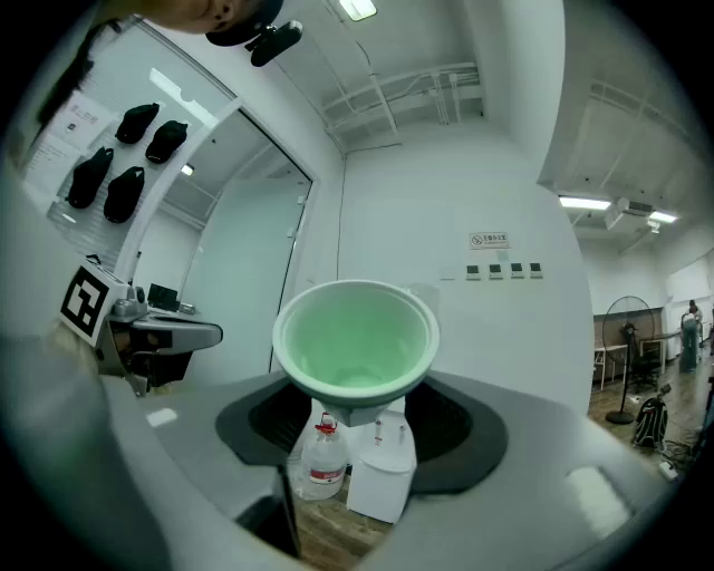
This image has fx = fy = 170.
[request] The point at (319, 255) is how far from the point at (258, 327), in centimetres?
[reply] roughly 79.3 centimetres
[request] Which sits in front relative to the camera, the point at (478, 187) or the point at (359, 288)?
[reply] The closer one is the point at (359, 288).
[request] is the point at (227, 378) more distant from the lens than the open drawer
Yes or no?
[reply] I can't spot any open drawer.
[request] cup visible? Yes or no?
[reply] yes
